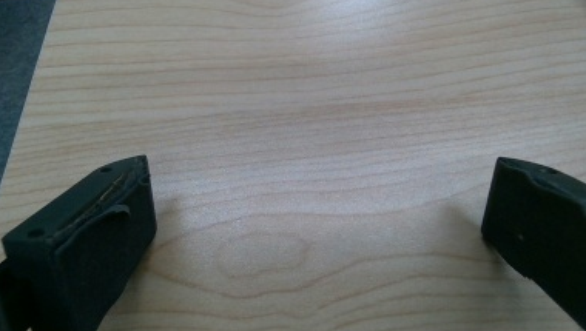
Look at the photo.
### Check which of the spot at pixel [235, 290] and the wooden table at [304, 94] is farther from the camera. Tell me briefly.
Probably the wooden table at [304, 94].

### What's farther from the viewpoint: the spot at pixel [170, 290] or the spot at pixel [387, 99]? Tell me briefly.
The spot at pixel [387, 99] is more distant.

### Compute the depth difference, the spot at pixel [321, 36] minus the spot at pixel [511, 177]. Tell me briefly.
The spot at pixel [321, 36] is farther by 5.0cm.

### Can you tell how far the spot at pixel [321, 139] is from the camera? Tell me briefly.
Maybe 10.8cm.

